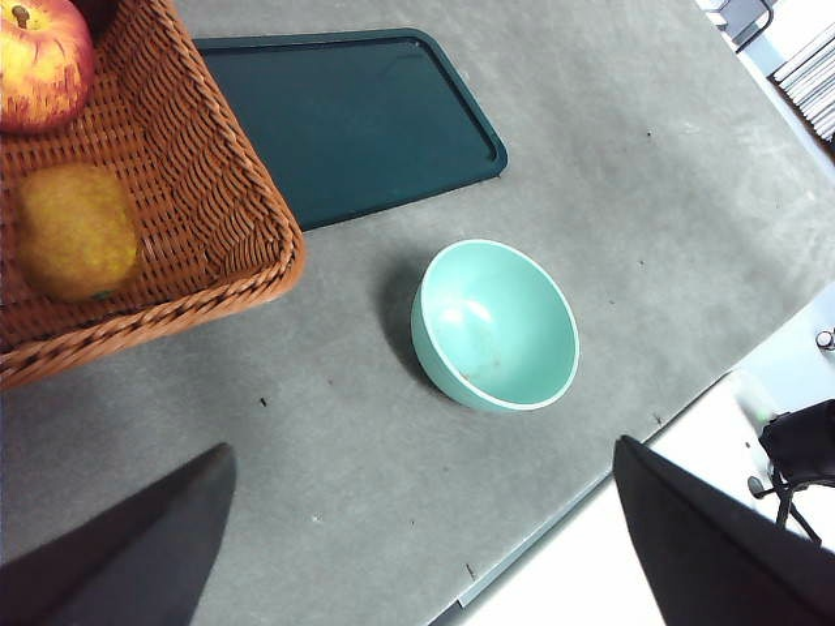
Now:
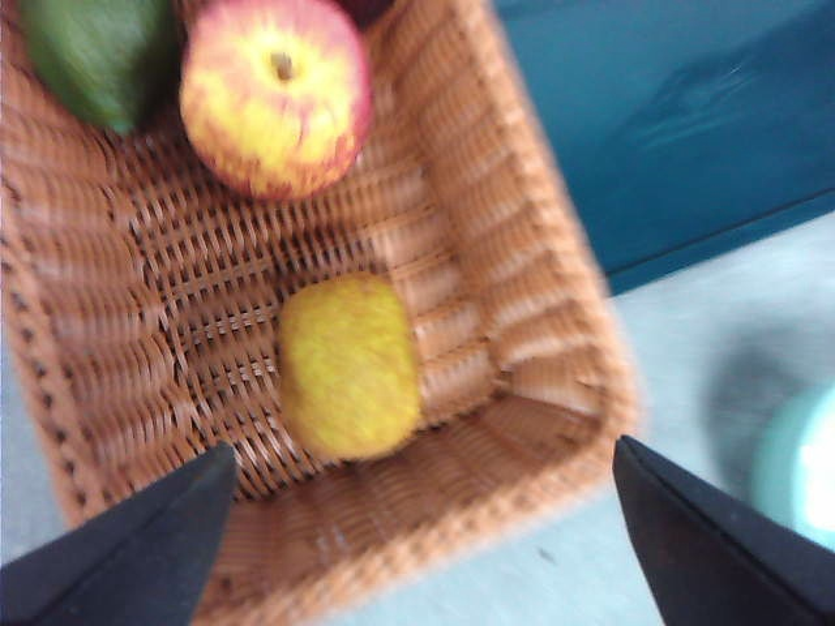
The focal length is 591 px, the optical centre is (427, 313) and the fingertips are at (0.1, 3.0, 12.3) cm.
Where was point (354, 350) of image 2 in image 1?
[81, 202]
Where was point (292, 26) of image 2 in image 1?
out of view
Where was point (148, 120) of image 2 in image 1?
out of view
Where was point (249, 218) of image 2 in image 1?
out of view
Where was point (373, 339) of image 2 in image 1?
[97, 197]
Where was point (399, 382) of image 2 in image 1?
[120, 228]
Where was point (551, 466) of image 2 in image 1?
[243, 280]
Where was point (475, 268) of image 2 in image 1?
[189, 191]
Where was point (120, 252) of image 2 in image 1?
out of view
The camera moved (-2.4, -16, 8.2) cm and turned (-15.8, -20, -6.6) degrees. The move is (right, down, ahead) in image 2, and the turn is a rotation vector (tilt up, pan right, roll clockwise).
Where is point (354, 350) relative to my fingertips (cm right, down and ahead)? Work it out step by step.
In image 1: (81, 202)
Lens distortion: small
With the camera's turn undone = (81, 202) rotated by (15.8, 20, 6.6) degrees = (323, 17)
Disparity in y = 17 − 350 = -333 px
Pixels from centre = 17 − 313 = -296 px
Depth = (focal length × move down − pixels from centre × move ahead) / disparity = (591 × (-16) − (-296) × 8.2) / (-333) = (-9456 − (-2427.2)) / (-333) = -7028.8 / (-333) = 21.1 cm
Right of the camera = (x − centre x) × depth / focal length = (354 − 427) × 21.1 / 591 = -2.6 cm
Down from the camera = (y − centre y) × depth / focal length = (350 − 313) × 21.1 / 591 = 1.3 cm
From the fingertips = (right, down, depth) − fingertips = (-2.6, 1.3, 21.1) − (0.1, 3.0, 12.3) = (-2.7, -1.7, 8.8) cm
Between the fingers? no
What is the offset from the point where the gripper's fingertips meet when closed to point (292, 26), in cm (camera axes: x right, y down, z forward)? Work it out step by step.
In image 1: out of view, so can't triangulate
Estimated depth ≈ 20.8 cm
Right of the camera = (x − centre x) × depth / focal length = (292 − 427) × 20.8 / 591 = -4.8 cm
Down from the camera = (y − centre y) × depth / focal length = (26 − 313) × 20.8 / 591 = -10.1 cm
From the fingertips = (right, down, depth) − fingertips = (-4.8, -10.1, 20.8) − (0.1, 3.0, 12.3) = (-4.9, -13.1, 8.5) cm
Between the fingers? no
